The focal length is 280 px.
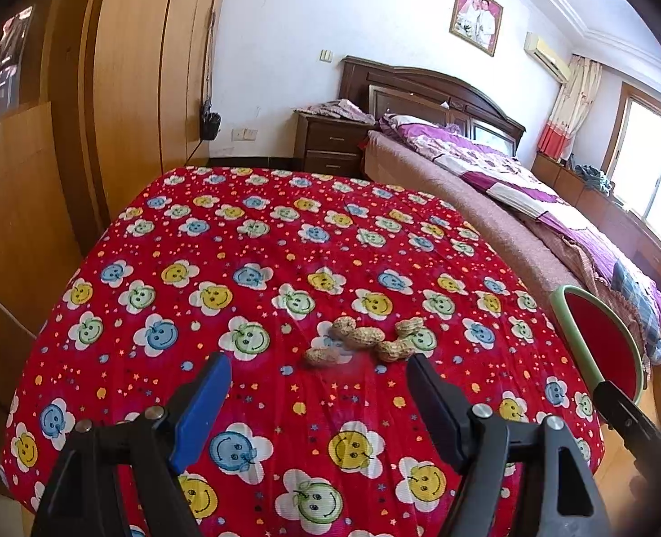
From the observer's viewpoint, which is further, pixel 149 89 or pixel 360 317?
pixel 149 89

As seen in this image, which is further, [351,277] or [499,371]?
[351,277]

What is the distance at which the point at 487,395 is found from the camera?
18.4 cm

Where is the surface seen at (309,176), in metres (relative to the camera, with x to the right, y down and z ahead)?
(-0.037, -0.166, 0.479)

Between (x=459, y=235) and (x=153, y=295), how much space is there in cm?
41.8

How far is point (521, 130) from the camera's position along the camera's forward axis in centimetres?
217.8

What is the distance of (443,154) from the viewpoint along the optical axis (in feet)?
4.407

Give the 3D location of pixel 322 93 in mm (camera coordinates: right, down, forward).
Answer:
(-44, -1253, 1694)

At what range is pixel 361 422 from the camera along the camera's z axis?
0.158m

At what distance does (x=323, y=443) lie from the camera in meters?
0.143

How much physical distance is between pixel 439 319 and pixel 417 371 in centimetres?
16.2

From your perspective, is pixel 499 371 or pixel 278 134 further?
pixel 278 134

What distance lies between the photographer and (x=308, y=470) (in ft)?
0.419

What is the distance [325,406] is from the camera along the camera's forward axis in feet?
0.537

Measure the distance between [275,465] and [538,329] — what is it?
0.312 m

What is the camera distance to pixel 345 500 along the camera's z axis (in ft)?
0.377

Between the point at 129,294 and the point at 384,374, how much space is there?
23.0 centimetres

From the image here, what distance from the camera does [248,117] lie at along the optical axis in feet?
5.462

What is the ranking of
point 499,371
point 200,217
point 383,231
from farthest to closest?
point 383,231, point 200,217, point 499,371

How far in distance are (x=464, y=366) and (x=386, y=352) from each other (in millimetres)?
76

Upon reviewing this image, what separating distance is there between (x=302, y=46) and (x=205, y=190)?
68.81 inches

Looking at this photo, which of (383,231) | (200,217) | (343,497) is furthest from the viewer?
(383,231)

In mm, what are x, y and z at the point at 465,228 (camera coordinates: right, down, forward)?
(231, -71, 429)
